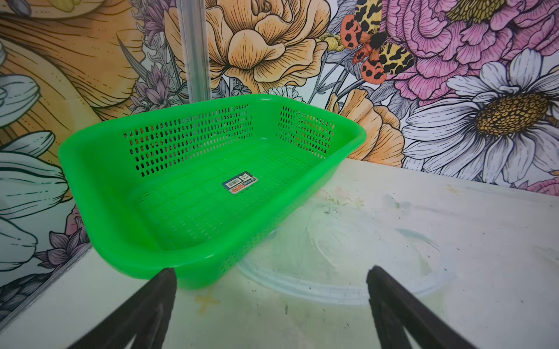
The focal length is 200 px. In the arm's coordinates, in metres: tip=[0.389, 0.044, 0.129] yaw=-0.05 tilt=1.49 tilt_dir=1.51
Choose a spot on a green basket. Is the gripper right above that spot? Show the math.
Green basket: pixel (150, 166)
Spot straight below the gripper: below the image
Offset right in the image ≈ -0.184 m
Offset up in the image ≈ 0.215 m
Image right, in the arm's axes = (cos(yaw), sin(yaw)) = (cos(-0.05), sin(-0.05)) = (0.999, -0.050)
Image up, in the arm's axes = (-sin(yaw), cos(yaw)) = (0.050, 0.999)
Move = offset right · image right + offset up · image up = -0.184 · (0.999, -0.050) + 0.215 · (0.050, 0.999) = (-0.173, 0.224) m
New position = tip + move = (0.389, 0.044) + (-0.173, 0.224) = (0.216, 0.268) m
Length of the move = √((-0.173)² + 0.224²) = 0.283 m
Lined up (within 0.02 m)? 0.283 ≥ 0.02, so no
